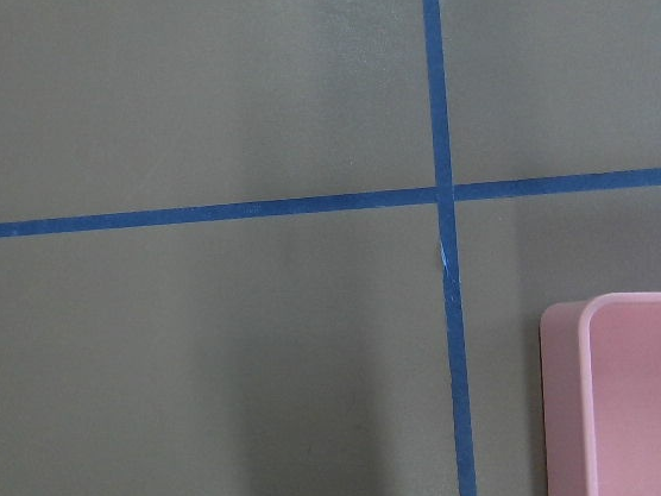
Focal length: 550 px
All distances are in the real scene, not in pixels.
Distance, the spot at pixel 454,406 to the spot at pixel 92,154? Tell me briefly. Approximately 28.8 cm.
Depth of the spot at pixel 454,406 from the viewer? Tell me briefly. Depth: 33.4 cm.
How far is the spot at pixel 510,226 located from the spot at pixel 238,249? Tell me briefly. 17.0 cm or so.
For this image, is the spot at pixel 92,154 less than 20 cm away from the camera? no
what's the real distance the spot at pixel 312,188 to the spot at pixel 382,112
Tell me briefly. Best guess: 6.5 cm.
